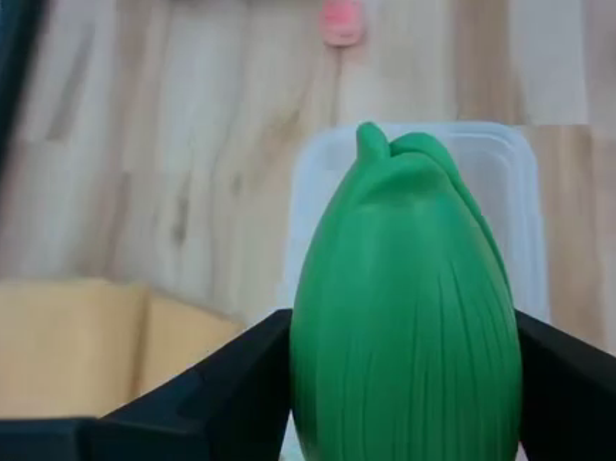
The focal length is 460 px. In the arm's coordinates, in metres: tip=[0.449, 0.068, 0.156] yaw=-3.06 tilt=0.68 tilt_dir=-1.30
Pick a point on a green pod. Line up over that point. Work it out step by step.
Green pod: pixel (406, 355)
Spot straight below the gripper: (392, 329)
Gap right in the picture ≈ 0.005 m
Gap up in the picture ≈ -0.009 m
Picture right, in the arm's axes = (cos(yaw), sin(yaw)) = (cos(-3.06), sin(-3.06)) = (-0.997, -0.082)
Picture up, in the arm's axes = (-sin(yaw), cos(yaw)) = (0.082, -0.997)
Move = gap right * picture right + gap up * picture up = 0.005 * (-0.997, -0.082) + (-0.009) * (0.082, -0.997) = (-0.006, 0.009) m
New position = tip + move = (0.449, 0.068) + (-0.006, 0.009) = (0.443, 0.077) m
Length of the move = sqrt((-0.006)^2 + 0.009^2) = 0.011 m
Already lined up (within 0.02 m)? 0.011 < 0.02, so yes
